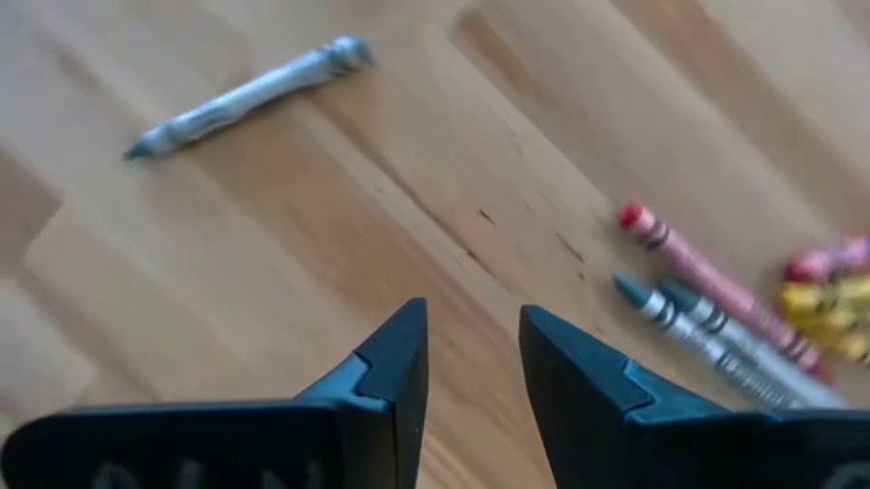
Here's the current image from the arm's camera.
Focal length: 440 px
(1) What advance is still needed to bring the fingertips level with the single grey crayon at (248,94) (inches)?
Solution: 2.2 inches
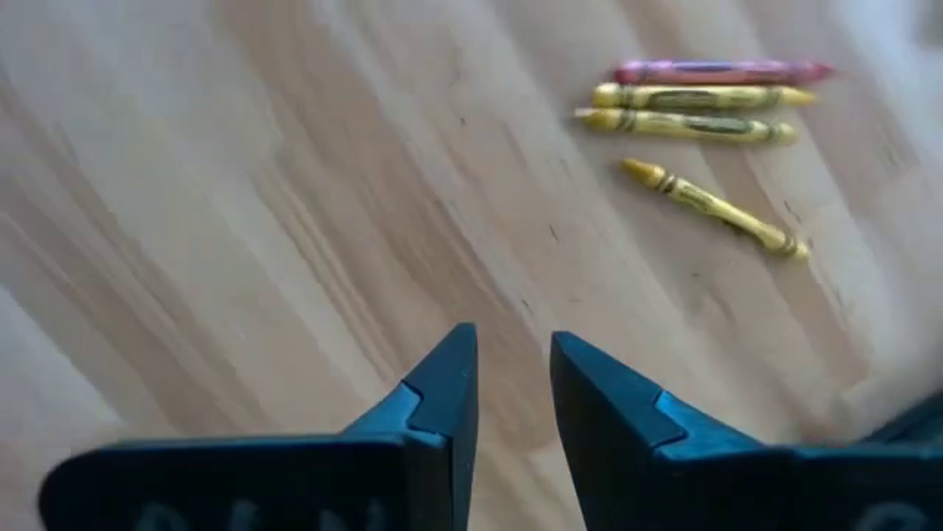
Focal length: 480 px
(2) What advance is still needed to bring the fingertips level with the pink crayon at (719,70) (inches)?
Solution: 4.6 inches
